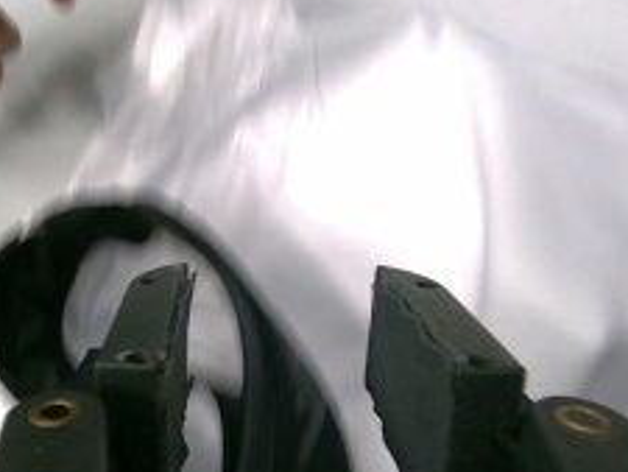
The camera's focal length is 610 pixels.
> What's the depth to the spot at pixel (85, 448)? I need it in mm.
60 millimeters or so.
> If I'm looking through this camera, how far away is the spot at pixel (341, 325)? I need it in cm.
It's roughly 18.6 centimeters from the lens.
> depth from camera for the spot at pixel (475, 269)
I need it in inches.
Maybe 7.2 inches.
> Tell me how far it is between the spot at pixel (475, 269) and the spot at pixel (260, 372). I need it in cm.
Roughly 7.2 centimeters in a straight line.
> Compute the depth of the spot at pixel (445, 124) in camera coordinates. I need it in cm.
Looks like 20.9 centimeters.
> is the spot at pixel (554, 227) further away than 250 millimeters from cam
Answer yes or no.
No.
